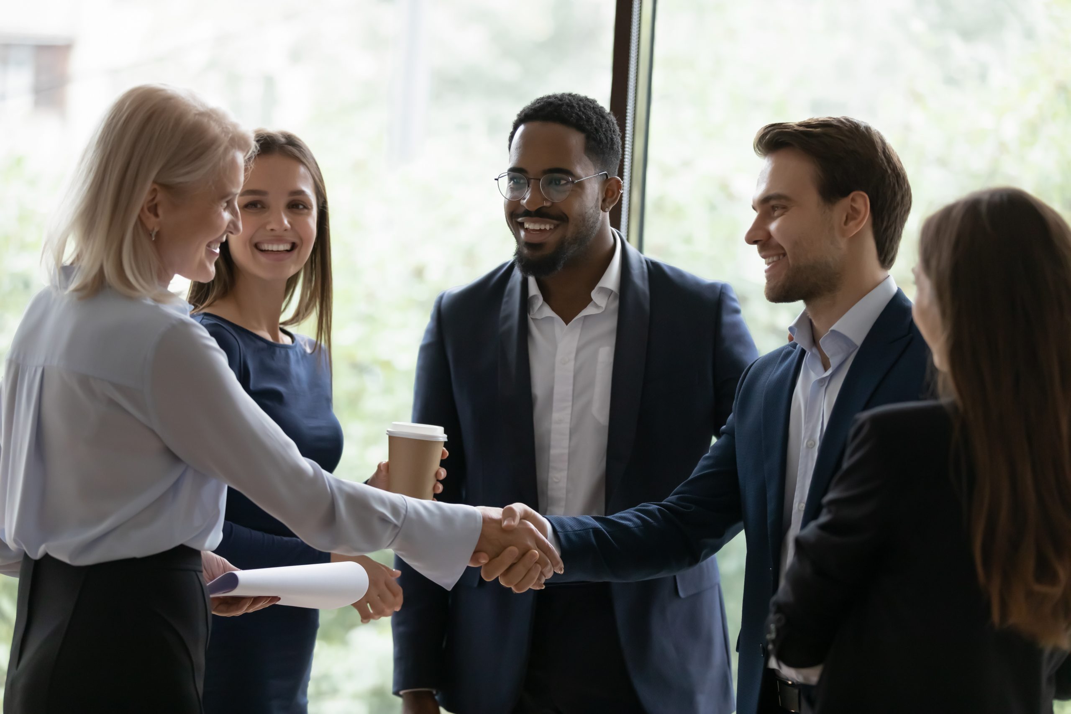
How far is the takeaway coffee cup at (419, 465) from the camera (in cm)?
306.4
